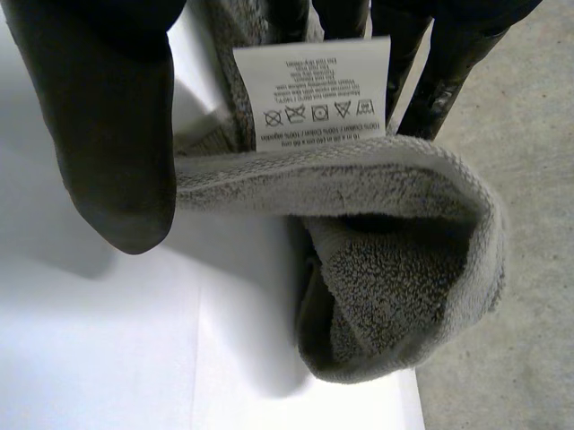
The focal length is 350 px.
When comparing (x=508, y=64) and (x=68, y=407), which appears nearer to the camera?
(x=68, y=407)

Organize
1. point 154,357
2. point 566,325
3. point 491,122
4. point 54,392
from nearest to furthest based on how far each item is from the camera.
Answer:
point 54,392 → point 154,357 → point 566,325 → point 491,122

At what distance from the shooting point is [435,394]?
55.0 centimetres

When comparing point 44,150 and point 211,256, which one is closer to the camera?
point 44,150

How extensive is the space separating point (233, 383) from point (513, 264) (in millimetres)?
570

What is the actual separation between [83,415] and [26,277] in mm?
41

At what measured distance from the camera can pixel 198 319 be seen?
14.5cm

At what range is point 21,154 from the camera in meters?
0.096

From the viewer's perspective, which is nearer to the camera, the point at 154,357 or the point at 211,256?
the point at 154,357

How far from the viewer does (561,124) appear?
2.007 ft

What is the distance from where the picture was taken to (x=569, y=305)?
51.4 centimetres

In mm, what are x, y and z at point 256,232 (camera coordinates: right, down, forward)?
(-16, 12, 207)

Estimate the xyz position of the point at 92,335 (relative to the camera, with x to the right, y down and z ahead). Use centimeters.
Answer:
(-5.6, 3.6, 10.2)

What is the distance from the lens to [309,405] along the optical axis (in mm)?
221

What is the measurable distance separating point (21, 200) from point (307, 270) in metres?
0.199

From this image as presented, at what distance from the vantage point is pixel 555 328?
51.2 centimetres

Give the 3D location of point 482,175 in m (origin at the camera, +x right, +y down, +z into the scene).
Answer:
(0.365, -0.068, 0.644)

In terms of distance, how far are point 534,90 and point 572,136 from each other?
0.118 m

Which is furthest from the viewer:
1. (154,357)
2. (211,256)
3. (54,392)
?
(211,256)

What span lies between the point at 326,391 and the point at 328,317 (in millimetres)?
70

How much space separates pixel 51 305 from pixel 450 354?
60.7 cm

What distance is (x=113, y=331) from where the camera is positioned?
10.8cm

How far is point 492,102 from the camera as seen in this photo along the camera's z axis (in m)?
0.685
